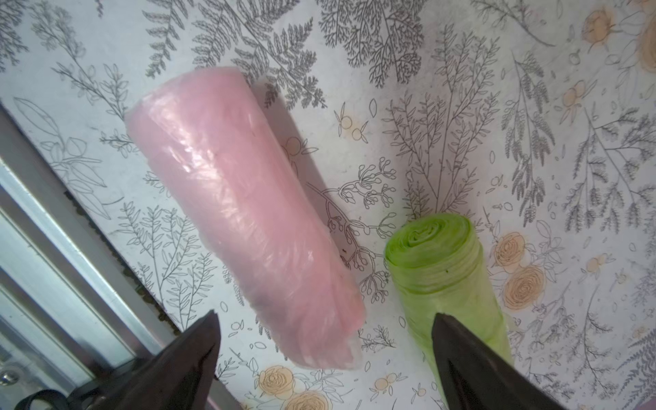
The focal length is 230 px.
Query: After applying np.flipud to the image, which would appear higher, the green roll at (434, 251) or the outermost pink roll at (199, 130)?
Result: The green roll.
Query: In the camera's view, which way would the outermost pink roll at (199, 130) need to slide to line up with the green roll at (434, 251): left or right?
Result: Right.
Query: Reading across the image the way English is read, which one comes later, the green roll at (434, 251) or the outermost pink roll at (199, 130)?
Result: The green roll.
